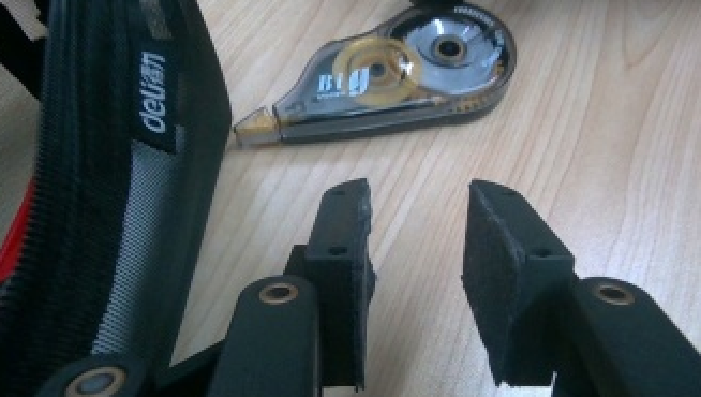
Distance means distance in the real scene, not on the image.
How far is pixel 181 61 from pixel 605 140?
0.14m

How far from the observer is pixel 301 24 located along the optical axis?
0.19 metres

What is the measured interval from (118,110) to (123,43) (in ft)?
0.06

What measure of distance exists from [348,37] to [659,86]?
0.12 metres

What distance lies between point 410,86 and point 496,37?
0.04 metres

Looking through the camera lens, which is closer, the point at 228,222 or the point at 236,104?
the point at 228,222

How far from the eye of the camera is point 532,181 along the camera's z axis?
154 mm

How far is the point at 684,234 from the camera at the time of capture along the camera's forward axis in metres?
0.14

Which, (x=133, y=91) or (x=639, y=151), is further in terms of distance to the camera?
(x=639, y=151)

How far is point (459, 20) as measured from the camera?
0.558ft

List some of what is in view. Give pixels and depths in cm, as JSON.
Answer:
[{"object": "correction tape", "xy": [399, 76], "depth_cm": 15.9}]

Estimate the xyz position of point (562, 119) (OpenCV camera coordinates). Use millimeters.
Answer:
(78, -29, 167)

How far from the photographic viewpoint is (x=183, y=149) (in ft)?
0.30

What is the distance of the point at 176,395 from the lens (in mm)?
66

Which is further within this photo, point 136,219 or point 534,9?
point 534,9

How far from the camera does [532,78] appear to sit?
0.18 m

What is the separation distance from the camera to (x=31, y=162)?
0.533ft

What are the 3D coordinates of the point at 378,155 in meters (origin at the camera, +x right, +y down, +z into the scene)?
(0.010, -0.015, 0.160)
